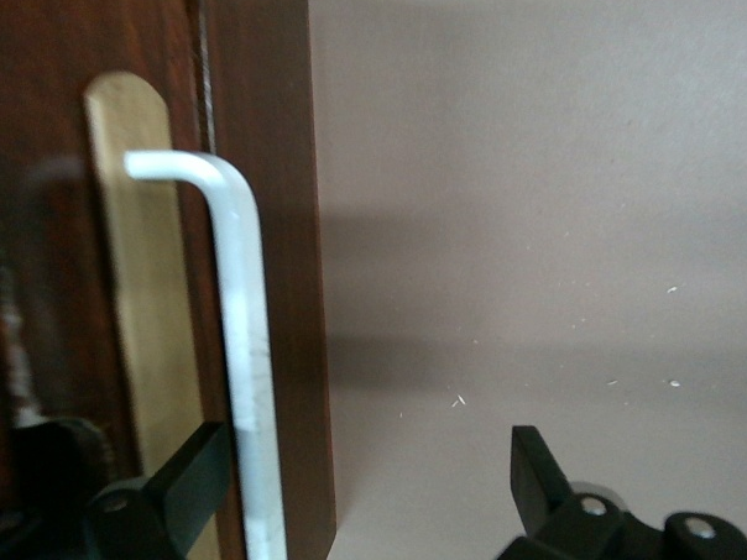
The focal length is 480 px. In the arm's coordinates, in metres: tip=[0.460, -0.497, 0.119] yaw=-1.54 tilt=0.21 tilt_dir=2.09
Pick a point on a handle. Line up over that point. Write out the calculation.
Handle: at (241, 339)
Spot straight below the gripper: (422, 332)
Offset right in the image: about -0.032 m
Offset up in the image: about 0.047 m
Image right, in the arm's axes = (cos(yaw), sin(yaw)) = (cos(-1.54), sin(-1.54)) = (0.031, -1.000)
Image up, in the arm's axes = (-sin(yaw), cos(yaw)) = (1.000, 0.031)
Move = offset right * image right + offset up * image up = -0.032 * (0.031, -1.000) + 0.047 * (1.000, 0.031) = (0.046, 0.033) m
New position = tip + move = (0.460, -0.497) + (0.046, 0.033) = (0.506, -0.464) m
Length of the move = sqrt(0.046^2 + 0.033^2) = 0.057 m
Lined up to begin with (within 0.02 m)? 0.057 >= 0.02, so no
